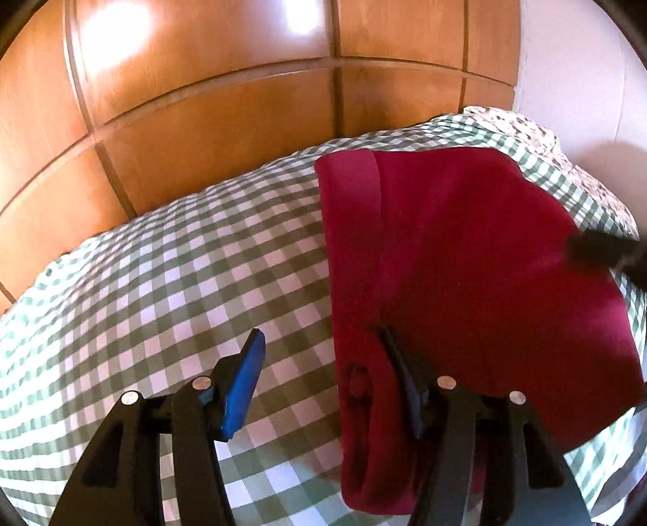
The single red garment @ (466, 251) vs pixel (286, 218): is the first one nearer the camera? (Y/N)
Y
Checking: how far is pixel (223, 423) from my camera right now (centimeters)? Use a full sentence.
Pixel (223, 423) is at a depth of 6 cm.
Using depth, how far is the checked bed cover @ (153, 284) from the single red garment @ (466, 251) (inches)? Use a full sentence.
The distance of the checked bed cover @ (153, 284) from the single red garment @ (466, 251) is about 10 in.
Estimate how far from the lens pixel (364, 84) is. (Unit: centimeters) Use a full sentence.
In this image, the depth of pixel (364, 84) is roughly 37 cm.
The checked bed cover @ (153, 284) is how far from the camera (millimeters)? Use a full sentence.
The camera is separated from the checked bed cover @ (153, 284) by 188 mm.
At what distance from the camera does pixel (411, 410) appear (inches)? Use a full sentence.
From where the picture was taken, pixel (411, 410) is about 3 in away.
